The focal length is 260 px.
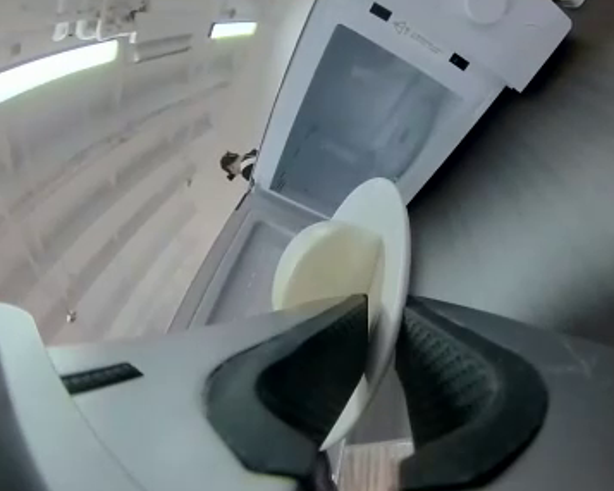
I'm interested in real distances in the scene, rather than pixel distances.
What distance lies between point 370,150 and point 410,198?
0.097 metres

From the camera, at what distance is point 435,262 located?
0.930 feet

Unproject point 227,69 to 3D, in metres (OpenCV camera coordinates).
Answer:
(-1.774, -3.307, 4.482)

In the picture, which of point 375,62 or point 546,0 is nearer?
point 546,0

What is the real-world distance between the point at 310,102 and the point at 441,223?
0.773 feet

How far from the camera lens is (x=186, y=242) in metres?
5.797

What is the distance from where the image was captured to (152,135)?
3.795 metres

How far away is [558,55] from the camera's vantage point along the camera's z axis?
0.447 ft

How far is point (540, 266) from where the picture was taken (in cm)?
14.4

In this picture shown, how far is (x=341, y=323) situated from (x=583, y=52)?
0.307m

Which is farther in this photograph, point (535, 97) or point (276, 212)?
point (276, 212)

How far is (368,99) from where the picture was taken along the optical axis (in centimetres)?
28.8

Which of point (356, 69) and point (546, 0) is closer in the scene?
point (546, 0)

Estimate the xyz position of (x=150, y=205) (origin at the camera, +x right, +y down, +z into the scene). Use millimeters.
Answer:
(-2928, -585, 4762)

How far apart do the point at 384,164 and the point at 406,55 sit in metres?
0.170

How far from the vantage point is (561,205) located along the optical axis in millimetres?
132

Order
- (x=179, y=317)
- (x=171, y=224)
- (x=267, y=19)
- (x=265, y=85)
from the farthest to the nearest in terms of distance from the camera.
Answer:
(x=171, y=224)
(x=265, y=85)
(x=267, y=19)
(x=179, y=317)

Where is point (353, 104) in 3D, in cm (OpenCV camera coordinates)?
(5.4, -18.2, 30.1)

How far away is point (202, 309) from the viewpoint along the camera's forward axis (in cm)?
34.8

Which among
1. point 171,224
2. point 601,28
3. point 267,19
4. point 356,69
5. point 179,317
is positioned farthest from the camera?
point 171,224

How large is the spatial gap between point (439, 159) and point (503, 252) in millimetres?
173

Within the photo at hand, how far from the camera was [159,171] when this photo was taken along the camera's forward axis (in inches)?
176.69

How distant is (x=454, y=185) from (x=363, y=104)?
163 millimetres
